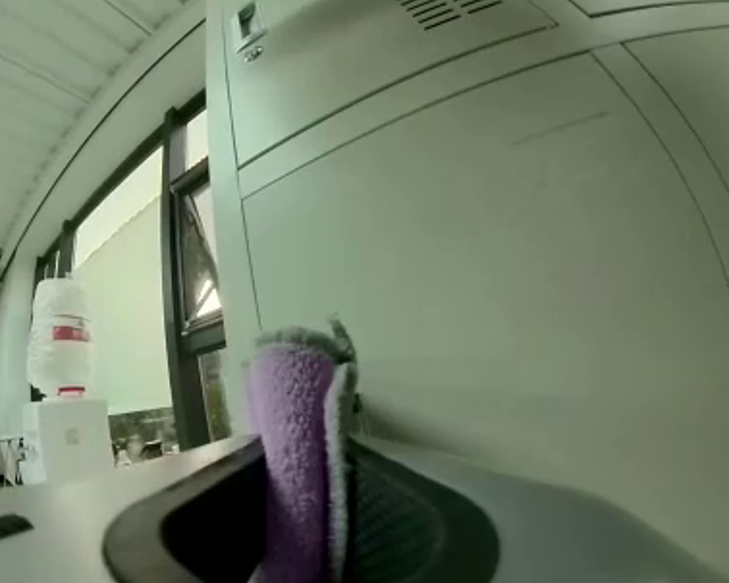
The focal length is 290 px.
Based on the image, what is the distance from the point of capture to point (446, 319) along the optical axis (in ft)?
0.466

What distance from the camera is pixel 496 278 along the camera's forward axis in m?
0.138

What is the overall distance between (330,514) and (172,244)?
146.5 centimetres

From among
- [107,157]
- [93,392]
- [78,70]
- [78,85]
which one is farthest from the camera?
[107,157]

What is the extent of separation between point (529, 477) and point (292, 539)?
107 mm

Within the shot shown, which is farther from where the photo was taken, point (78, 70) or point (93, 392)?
point (78, 70)

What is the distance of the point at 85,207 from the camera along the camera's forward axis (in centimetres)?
181.4

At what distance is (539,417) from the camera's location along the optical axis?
0.122 meters

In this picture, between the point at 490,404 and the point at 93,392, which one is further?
the point at 93,392

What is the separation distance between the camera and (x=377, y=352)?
149 millimetres

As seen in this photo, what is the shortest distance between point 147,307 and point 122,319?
0.309 m

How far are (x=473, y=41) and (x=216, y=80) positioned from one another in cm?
24.6

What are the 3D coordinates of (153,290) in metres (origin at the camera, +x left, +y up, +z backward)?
(1.133, 0.006, -1.315)

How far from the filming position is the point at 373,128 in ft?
0.564

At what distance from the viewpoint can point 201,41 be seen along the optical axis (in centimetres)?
118.4

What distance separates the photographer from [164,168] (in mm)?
1309

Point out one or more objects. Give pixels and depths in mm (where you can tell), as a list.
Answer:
- pale grey locker door (552, 288): 130 mm
- fuzzy purple cloth (290, 578)

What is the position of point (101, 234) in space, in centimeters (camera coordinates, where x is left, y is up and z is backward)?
(200.9, 45.9, -166.6)
